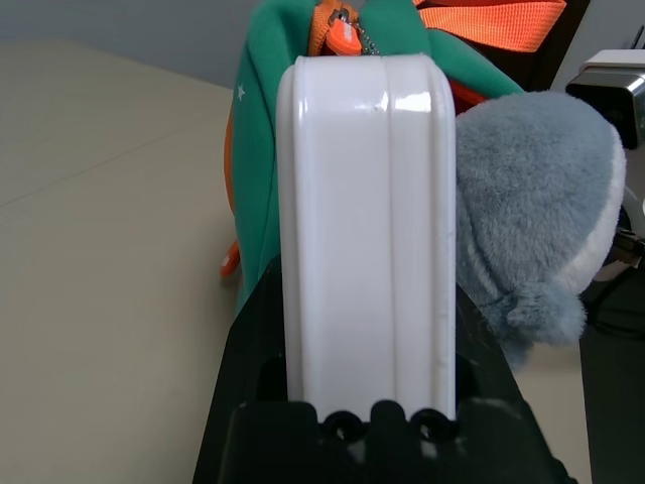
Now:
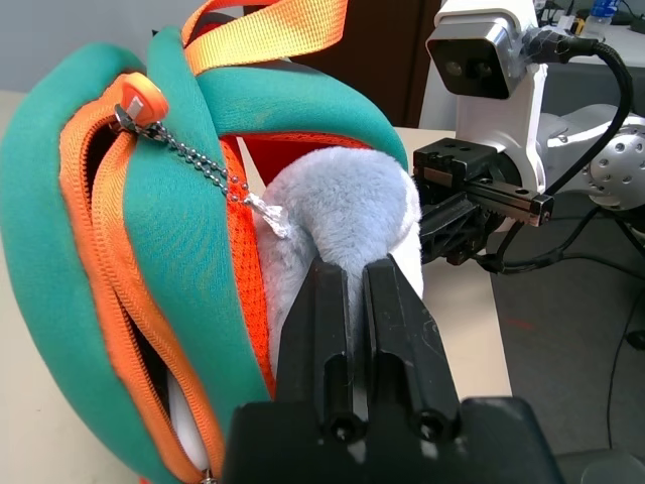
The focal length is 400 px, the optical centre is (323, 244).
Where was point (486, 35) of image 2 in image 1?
[628, 86]
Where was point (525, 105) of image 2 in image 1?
out of view
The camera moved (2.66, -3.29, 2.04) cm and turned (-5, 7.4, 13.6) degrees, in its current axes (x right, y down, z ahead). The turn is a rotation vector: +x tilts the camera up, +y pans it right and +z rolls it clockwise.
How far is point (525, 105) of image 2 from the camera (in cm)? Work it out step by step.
Match in image 1: out of view, so can't triangulate
Estimated depth ≈ 22.7 cm
